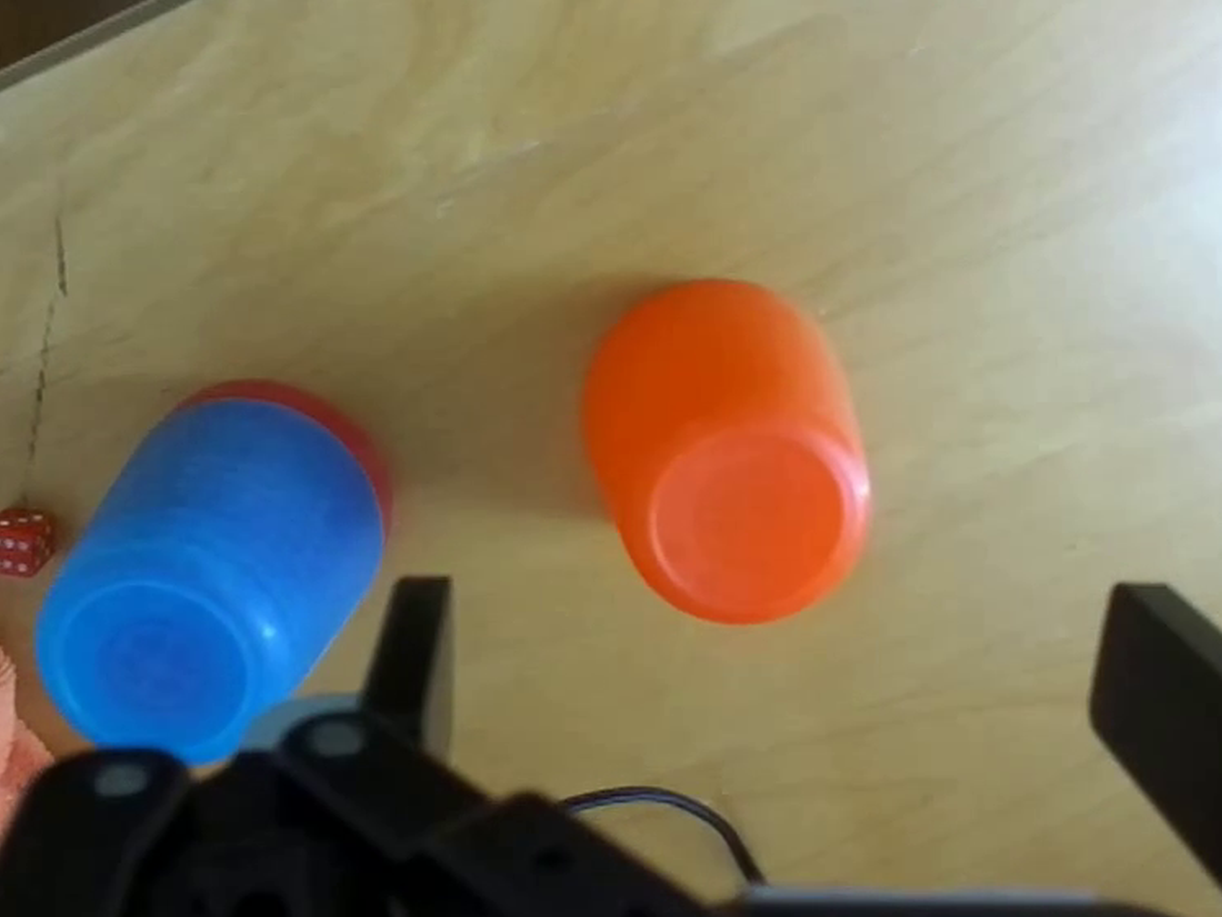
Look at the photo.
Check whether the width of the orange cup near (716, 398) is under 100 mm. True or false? true
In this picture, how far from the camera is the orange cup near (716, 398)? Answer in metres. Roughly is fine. It's about 0.26 m away.
